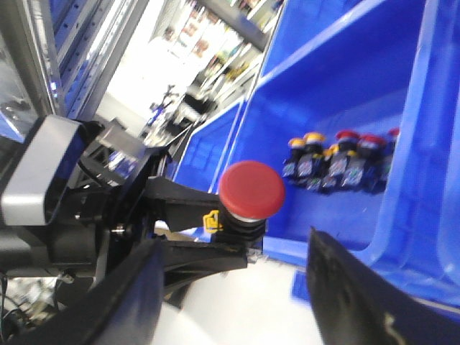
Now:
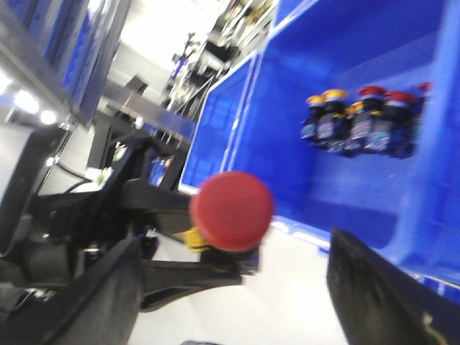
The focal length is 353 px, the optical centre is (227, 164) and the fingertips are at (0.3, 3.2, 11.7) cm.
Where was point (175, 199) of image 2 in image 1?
[191, 193]
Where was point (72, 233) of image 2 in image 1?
[103, 214]
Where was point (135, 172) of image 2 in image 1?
[152, 173]
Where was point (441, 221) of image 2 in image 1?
[411, 227]
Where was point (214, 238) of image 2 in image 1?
[236, 207]
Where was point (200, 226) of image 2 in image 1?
[225, 198]
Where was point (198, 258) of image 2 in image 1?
[212, 239]
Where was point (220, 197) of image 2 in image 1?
[241, 177]
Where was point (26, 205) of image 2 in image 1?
[67, 188]
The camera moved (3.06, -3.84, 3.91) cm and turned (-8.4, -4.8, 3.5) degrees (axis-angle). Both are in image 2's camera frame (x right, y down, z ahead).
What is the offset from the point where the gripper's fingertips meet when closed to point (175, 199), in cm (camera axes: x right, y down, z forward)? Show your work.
Match in image 1: (191, 193)
Lens distortion: small
Corrected for the turn = (191, 193) rotated by (8.4, 4.8, -3.5) degrees = (221, 142)
Shift in y = 142 − 199 = -57 px
Pixels from centre = 142 − 164 = -22 px
Depth = (focal length × move down − pixels from centre × move ahead) / shift = (353 × (-3.84) − (-22) × 3.91) / (-57) = (-1355.52 − (-86.02)) / (-57) = -1269.5 / (-57) = 22.3 cm
Right of the camera = (x − centre x) × depth / focal length = (175 − 227) × 22.3 / 353 = -3.3 cm
Down from the camera = (y − centre y) × depth / focal length = (199 − 164) × 22.3 / 353 = 2.2 cm
From the fingertips = (right, down, depth) − fingertips = (-3.3, 2.2, 22.3) − (0.3, 3.2, 11.7) = (-3.6, -1.0, 10.6) cm
Is that point where the fingertips would close? no
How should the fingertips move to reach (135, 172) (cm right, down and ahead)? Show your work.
Match in image 1: (152, 173)
Lens distortion: small
Corrected for the turn = (152, 173) rotated by (8.4, 4.8, -3.5) degrees = (181, 125)
Shift in y = 125 − 172 = -47 px
Pixels from centre = 125 − 164 = -39 px
Depth = (focal length × move down − pixels from centre × move ahead) / shift = (353 × (-3.84) − (-39) × 3.91) / (-47) = (-1355.52 − (-152.49)) / (-47) = -1203.03 / (-47) = 25.6 cm
Right of the camera = (x − centre x) × depth / focal length = (135 − 227) × 25.6 / 353 = -6.7 cm
Down from the camera = (y − centre y) × depth / focal length = (172 − 164) × 25.6 / 353 = 0.6 cm
From the fingertips = (right, down, depth) − fingertips = (-6.7, 0.6, 25.6) − (0.3, 3.2, 11.7) = (-7.0, -2.6, 13.9) cm
Is that point where the fingertips would close? no
